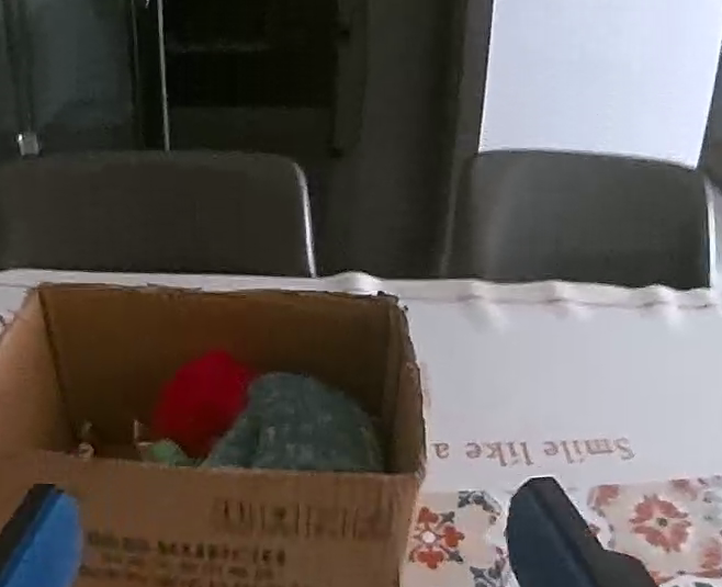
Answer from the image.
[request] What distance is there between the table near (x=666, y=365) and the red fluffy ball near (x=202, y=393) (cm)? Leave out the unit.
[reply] 46.1
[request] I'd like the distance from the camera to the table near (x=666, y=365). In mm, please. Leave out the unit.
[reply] 621
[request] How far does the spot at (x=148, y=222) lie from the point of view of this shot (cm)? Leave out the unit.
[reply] 70.4
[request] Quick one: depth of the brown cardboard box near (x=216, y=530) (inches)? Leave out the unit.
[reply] 12.0
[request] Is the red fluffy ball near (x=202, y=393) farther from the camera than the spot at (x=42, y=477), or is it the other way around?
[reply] red fluffy ball near (x=202, y=393)
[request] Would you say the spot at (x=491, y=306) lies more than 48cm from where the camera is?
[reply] Yes
